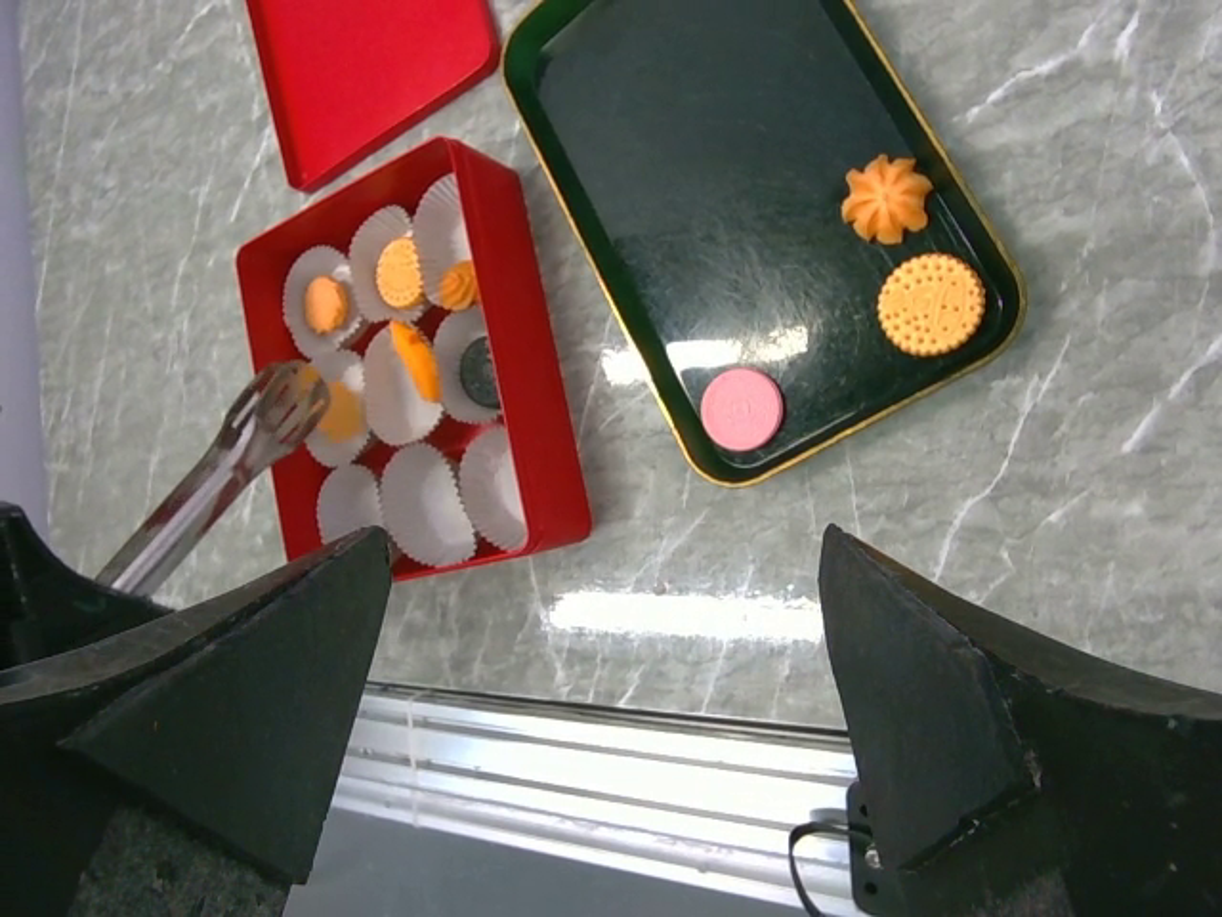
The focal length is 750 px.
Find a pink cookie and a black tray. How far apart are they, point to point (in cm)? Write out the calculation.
Pink cookie: at (741, 409), depth ≈ 40.4 cm
Black tray: at (726, 170), depth ≈ 41.5 cm
Gap across the image ≈ 13.4 cm
Depth gap = 41.5 - 40.4 = 1.1 cm
Distance = √(gap across the image² + depth gap²) = √(13.4² + 1.1²) = 13.4 cm
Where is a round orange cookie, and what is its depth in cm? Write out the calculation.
Pixel: (928, 304)
Edges: (893, 343), (968, 267)
Span in the image = √((968 - 893)² + (343 - 267)²) = 107 px
Real span ≈ 4.8 cm
Depth = focal length × real span / span in the image = 750 × 4.8 / 107 = 33.6 cm
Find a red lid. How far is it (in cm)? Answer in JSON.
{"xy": [363, 65], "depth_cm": 53.9}
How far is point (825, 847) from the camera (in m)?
0.40
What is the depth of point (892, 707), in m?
0.11
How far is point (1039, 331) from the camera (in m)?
0.35
